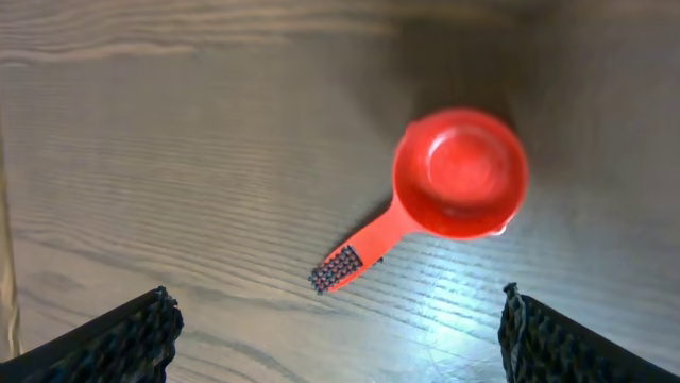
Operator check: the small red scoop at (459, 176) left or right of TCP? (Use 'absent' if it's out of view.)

right

